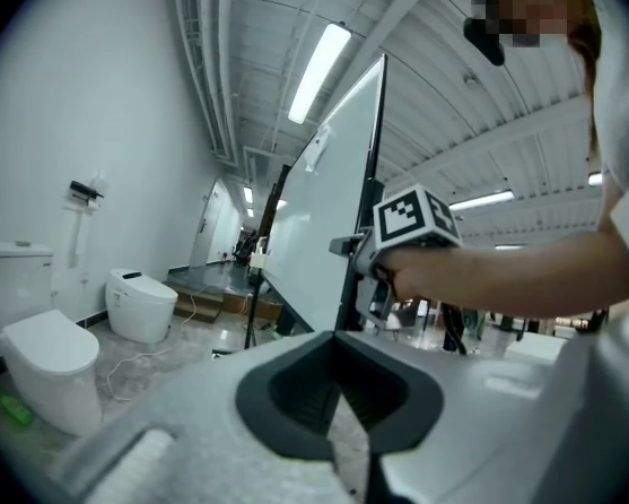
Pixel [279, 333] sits 1859 mm from the camera.
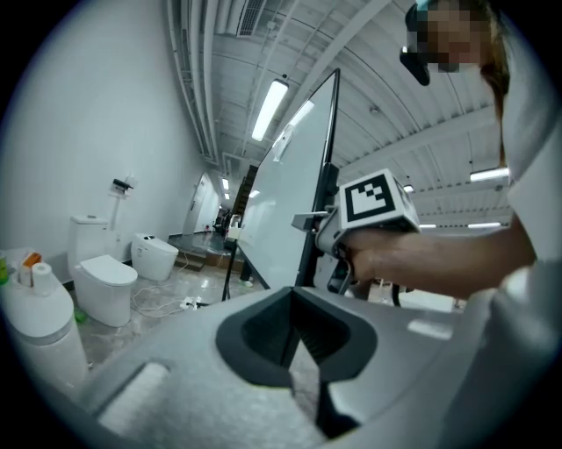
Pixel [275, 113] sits 1686 mm from the camera.
